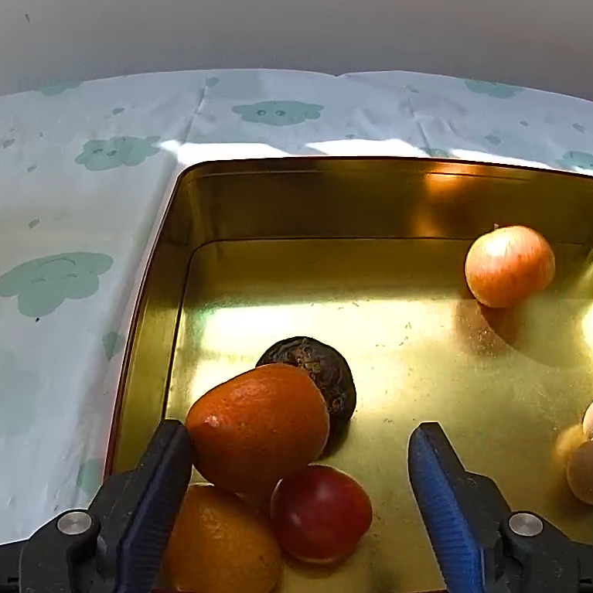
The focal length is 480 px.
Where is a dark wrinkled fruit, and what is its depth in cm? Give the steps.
Position in the image: (315, 356)
Edges: (280, 341), (353, 411)
Apparent size = √((353 - 280)² + (411 - 341)²) = 101 px
Physical size ≈ 3.6 cm
Distance from the camera = focal length × physical size / apparent size = 480 × 3.6 / 101 = 17.1 cm
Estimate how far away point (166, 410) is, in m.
0.176
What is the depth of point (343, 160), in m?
0.207
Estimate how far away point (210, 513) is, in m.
0.119
